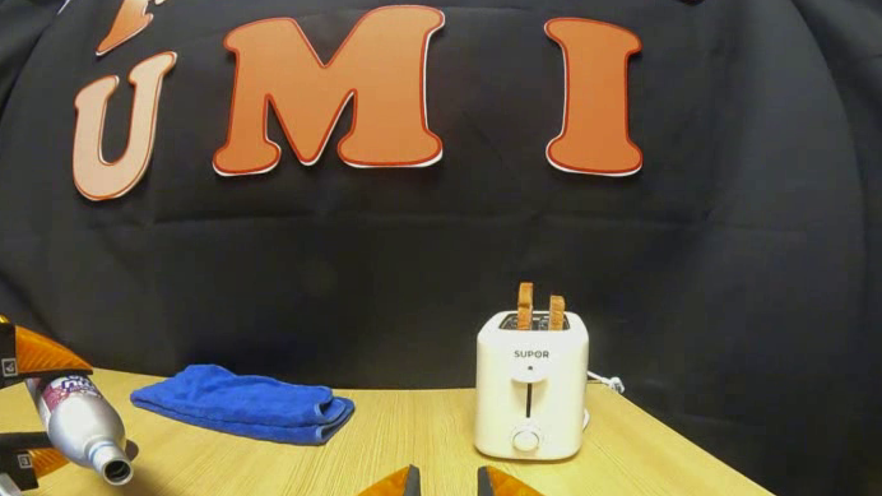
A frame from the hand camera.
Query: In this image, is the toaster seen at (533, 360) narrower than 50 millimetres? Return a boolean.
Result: false
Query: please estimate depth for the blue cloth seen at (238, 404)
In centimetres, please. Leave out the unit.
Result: 56.0
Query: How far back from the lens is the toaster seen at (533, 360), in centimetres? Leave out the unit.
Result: 42.7
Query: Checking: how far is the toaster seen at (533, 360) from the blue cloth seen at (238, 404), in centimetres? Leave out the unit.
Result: 45.2
